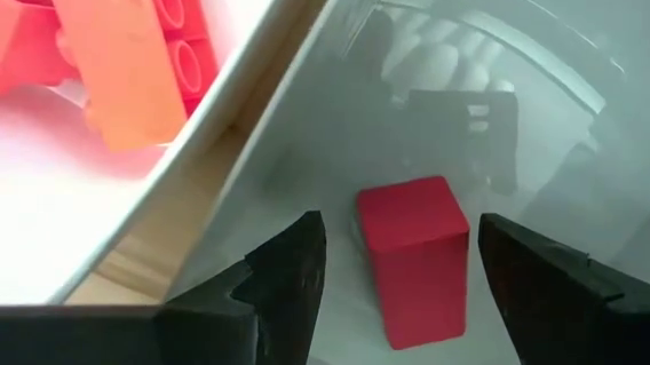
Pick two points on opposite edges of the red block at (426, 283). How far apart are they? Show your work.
True span ≈ 5.7 cm
Opposite edges: (404, 182), (439, 340)
Apparent span = √((439 - 404)² + (340 - 182)²) = 162 px
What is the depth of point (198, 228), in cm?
12.6
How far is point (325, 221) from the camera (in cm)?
13.1
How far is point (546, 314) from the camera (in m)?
0.074
